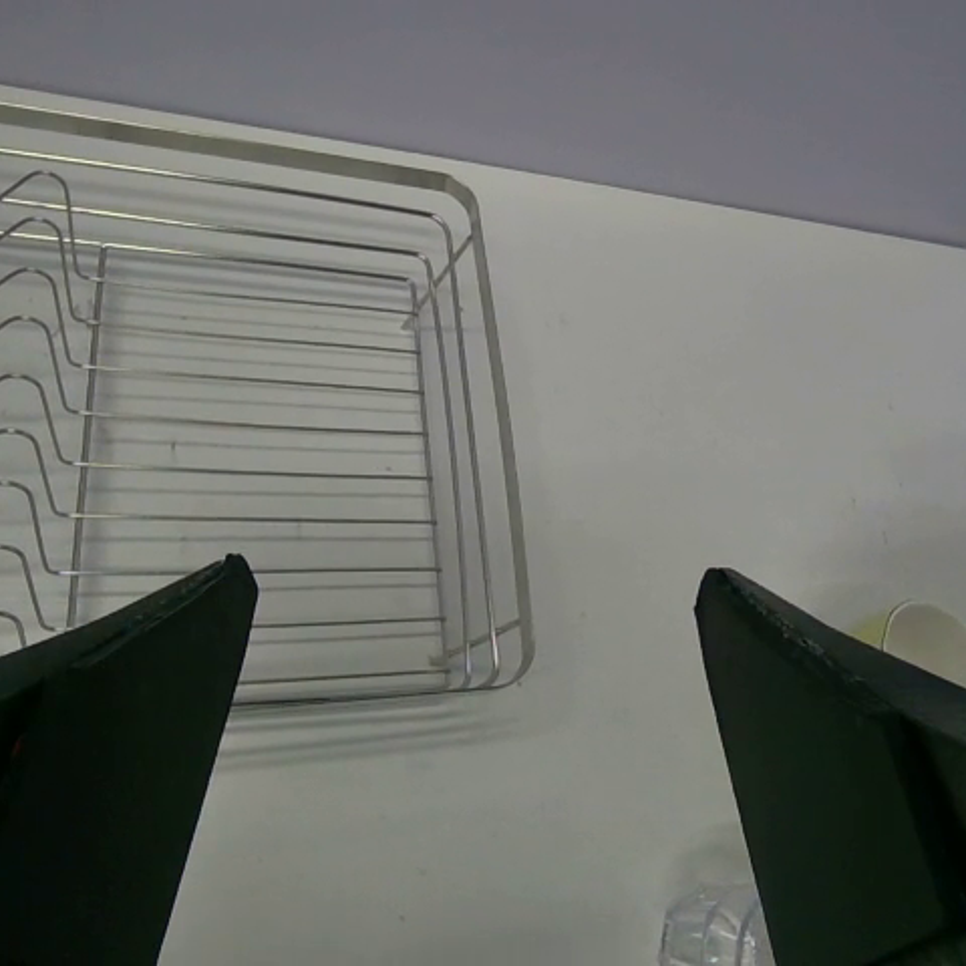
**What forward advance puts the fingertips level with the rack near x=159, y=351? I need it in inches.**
11.4

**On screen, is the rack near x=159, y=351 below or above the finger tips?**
above

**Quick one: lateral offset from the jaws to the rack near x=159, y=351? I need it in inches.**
8.3 to the left

